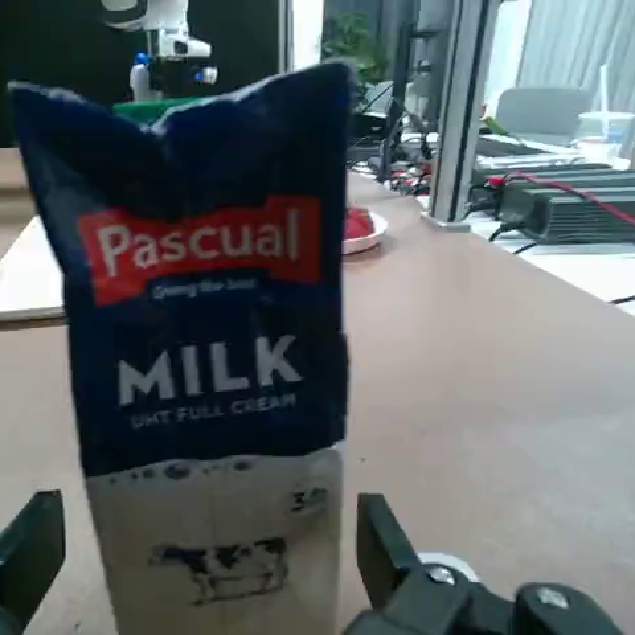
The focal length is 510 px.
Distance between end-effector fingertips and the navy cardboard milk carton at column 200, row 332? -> 6.4 cm.
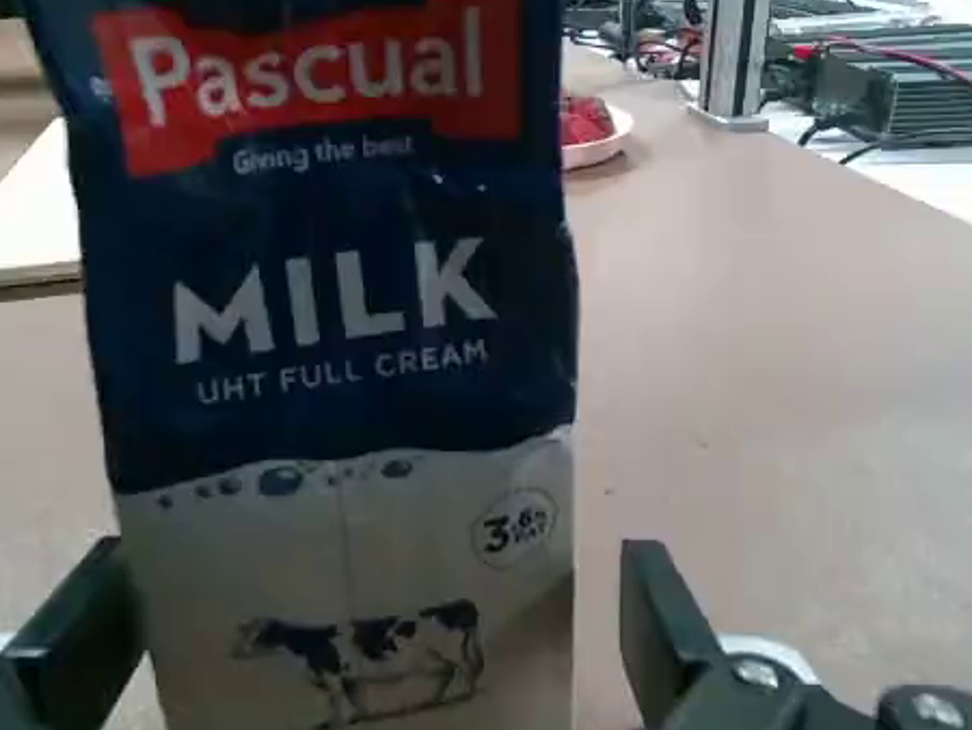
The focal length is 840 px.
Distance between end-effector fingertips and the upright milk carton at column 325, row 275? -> 6.8 cm.
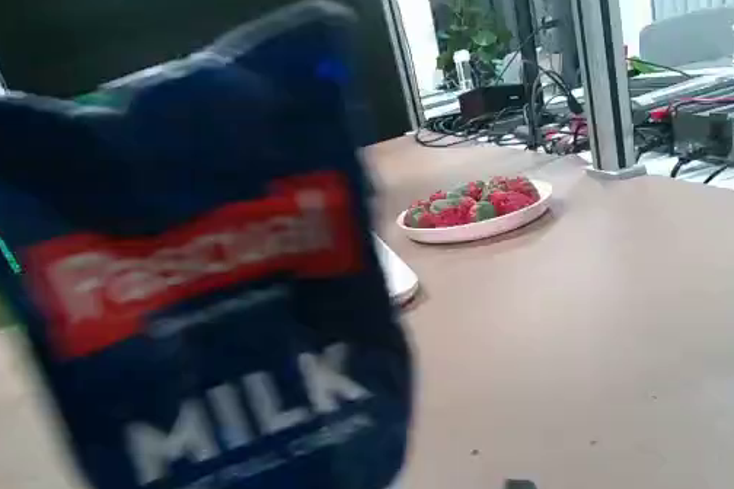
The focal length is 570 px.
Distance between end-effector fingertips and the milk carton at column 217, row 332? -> 8.1 cm.
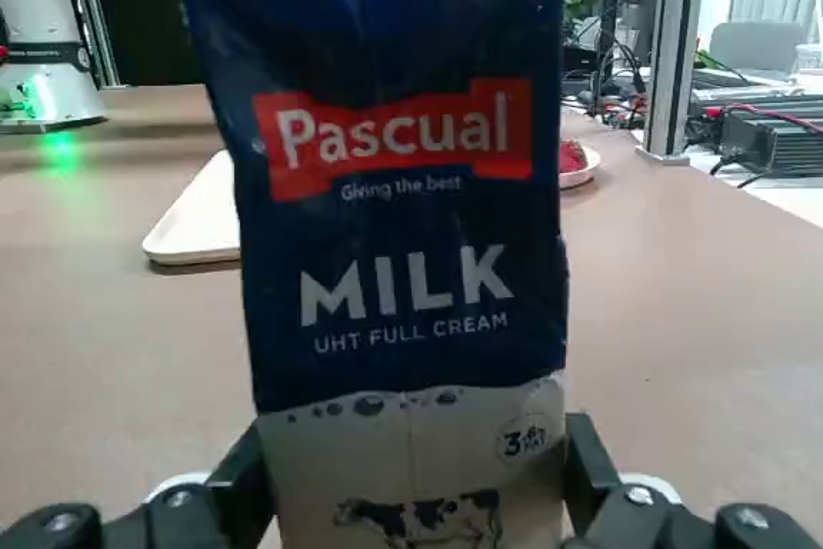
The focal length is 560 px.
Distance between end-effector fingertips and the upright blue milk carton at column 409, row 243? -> 7.1 cm.
